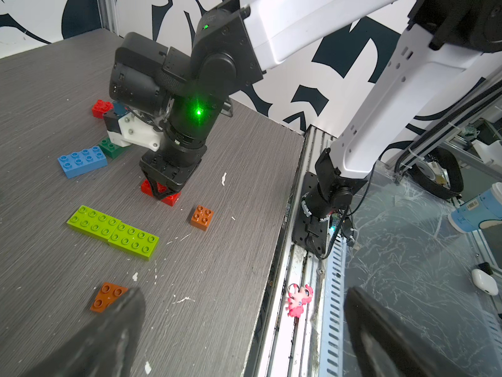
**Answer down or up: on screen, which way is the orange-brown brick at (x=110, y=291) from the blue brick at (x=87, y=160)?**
down

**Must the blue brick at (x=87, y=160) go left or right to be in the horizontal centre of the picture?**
right

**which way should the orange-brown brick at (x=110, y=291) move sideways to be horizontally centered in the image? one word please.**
right

